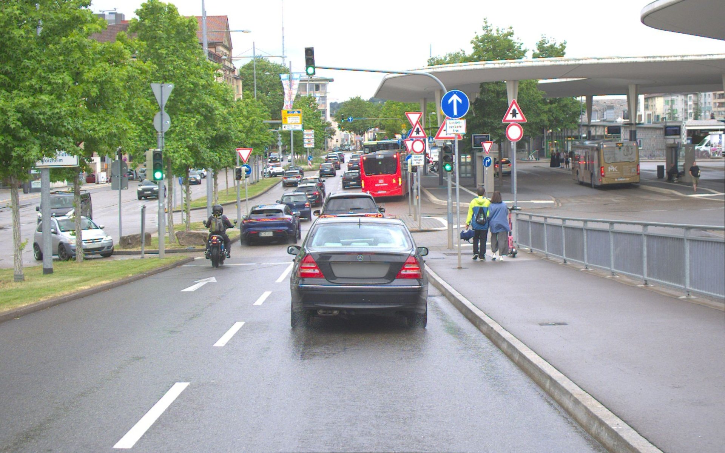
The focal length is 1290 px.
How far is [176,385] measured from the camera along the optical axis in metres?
11.1

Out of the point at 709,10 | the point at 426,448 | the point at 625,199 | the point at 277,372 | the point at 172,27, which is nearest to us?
the point at 426,448

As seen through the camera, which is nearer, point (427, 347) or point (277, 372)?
point (277, 372)

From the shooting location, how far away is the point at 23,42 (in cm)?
2499

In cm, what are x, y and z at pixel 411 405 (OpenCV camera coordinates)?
(40, 142, 1004)

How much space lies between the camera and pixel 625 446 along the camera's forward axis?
7.86m

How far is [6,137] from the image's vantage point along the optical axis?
2447cm

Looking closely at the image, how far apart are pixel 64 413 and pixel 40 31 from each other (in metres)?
18.0

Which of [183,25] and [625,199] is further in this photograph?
[625,199]

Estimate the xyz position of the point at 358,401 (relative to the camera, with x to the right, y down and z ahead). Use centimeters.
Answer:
(-1, 141, 1020)

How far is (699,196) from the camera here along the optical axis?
71.7 metres

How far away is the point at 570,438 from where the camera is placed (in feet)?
29.0

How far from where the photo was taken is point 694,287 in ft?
58.4

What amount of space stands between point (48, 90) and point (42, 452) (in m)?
18.0

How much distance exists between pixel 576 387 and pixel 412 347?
409 cm

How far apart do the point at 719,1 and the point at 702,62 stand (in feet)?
118

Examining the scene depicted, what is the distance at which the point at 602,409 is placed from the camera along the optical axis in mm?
8941

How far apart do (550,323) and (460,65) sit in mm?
65231

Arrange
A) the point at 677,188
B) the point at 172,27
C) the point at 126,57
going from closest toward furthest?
the point at 126,57 → the point at 172,27 → the point at 677,188

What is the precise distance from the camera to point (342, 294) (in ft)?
48.7

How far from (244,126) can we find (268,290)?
30.0m

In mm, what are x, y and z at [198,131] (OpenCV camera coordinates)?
(-5507, -3040, 43985)
